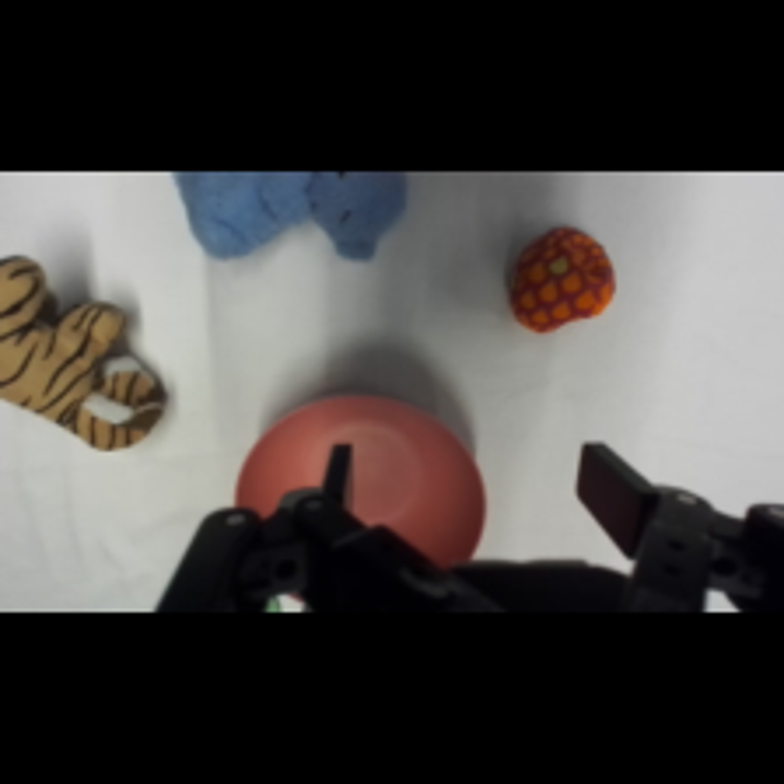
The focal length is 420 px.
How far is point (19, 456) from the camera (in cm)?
34.6
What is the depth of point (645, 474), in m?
0.35
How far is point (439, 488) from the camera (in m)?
0.33
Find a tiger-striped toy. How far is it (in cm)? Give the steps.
Location: (61, 372)
Edges: (41, 414), (99, 306)
Size in pixels = √((99 − 41)² + (414 − 306)²) = 123 px
Physical size ≈ 7.9 cm
Depth = focal length × physical size / size in pixels = 420 × 7.9 / 123 = 27.0 cm
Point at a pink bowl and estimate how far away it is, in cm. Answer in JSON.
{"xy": [411, 477], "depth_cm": 34.3}
